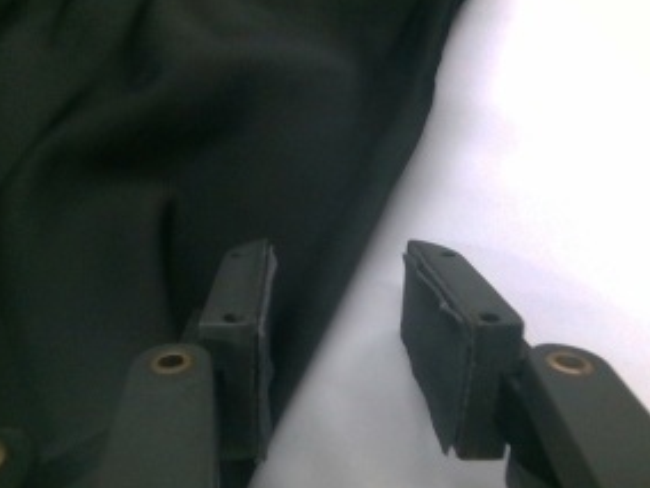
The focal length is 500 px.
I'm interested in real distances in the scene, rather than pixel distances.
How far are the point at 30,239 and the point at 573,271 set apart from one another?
0.480 ft

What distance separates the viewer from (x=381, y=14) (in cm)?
18.4

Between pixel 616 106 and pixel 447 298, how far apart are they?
0.118 meters

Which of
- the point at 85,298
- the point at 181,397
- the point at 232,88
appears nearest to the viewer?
the point at 181,397

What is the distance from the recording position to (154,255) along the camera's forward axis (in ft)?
0.414

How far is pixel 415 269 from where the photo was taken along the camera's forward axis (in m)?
0.095

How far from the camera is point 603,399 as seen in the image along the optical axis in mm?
61

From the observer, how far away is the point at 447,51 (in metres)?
0.180

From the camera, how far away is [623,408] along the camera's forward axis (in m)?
0.060

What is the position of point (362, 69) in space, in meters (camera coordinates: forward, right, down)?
(0.167, 0.012, -0.058)

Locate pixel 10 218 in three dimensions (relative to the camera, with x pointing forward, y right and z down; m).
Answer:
(0.138, -0.091, -0.007)

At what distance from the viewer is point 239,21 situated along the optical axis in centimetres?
18.4

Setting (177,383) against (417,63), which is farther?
(417,63)

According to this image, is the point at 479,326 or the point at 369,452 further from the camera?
the point at 369,452

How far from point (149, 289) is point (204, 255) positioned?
0.017m

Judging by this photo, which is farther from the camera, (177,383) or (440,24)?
(440,24)

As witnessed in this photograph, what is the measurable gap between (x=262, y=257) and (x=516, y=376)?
48 millimetres

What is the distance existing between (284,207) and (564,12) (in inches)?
5.11

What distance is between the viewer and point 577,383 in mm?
64

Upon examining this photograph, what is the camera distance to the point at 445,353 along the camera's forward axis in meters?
0.081

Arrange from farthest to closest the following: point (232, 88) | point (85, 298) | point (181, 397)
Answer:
point (232, 88), point (85, 298), point (181, 397)

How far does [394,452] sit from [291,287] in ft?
0.152

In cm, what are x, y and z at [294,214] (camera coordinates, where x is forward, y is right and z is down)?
(13.3, -0.9, -0.8)
